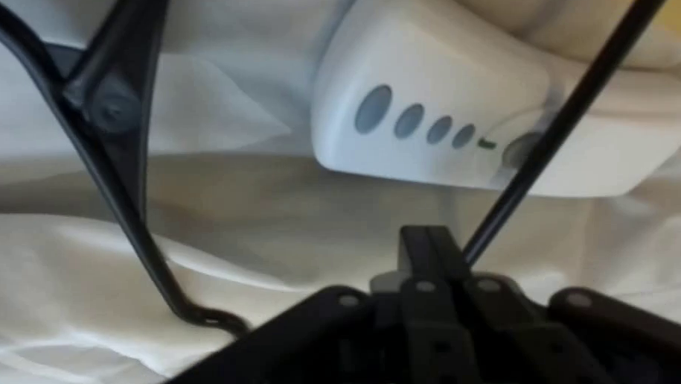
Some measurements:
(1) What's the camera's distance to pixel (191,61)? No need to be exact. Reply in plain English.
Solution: Around 16 cm.
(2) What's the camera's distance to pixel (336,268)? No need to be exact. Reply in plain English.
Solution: Around 19 cm.
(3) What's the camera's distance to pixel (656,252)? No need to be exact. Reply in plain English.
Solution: Around 24 cm.
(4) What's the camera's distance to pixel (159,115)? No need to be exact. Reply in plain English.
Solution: Around 17 cm.
